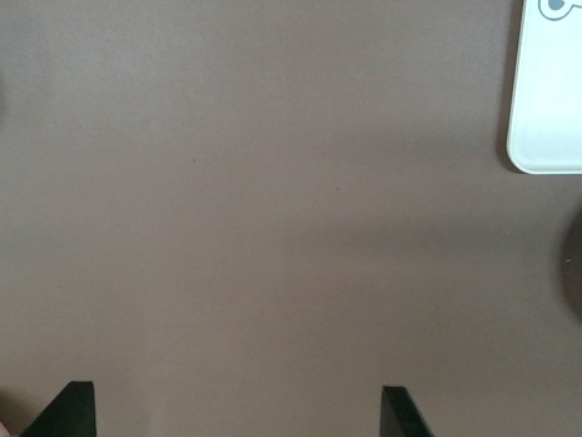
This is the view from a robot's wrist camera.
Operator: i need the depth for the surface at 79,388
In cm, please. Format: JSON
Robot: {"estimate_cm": 13.9}
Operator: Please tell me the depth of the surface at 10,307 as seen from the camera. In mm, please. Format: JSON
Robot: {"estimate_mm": 542}
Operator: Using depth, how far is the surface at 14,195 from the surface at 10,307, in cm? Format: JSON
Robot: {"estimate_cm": 13.3}
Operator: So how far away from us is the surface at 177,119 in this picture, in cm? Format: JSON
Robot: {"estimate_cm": 50.1}
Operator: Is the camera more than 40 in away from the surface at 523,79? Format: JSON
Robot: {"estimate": false}
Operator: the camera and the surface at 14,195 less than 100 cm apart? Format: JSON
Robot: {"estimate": true}
